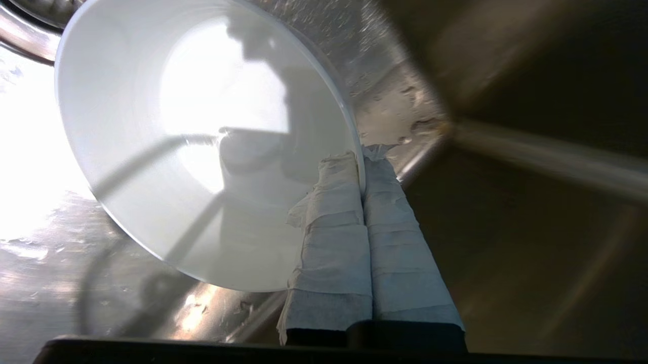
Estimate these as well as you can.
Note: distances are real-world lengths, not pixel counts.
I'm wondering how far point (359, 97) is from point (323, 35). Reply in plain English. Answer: It comes to 2 inches.
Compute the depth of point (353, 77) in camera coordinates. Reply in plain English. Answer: That's 10 inches.
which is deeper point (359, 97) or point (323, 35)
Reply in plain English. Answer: Looks like point (359, 97).
